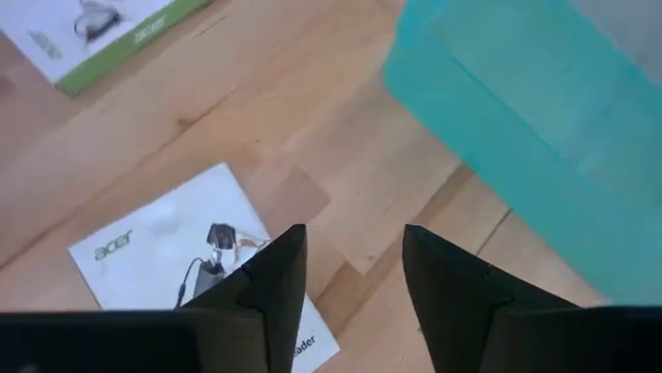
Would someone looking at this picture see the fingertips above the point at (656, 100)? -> no
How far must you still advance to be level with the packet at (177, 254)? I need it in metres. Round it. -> approx. 0.05 metres
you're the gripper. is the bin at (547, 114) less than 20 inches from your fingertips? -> yes
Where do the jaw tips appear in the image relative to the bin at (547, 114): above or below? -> below
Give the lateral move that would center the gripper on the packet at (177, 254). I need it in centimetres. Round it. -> 9 centimetres to the left
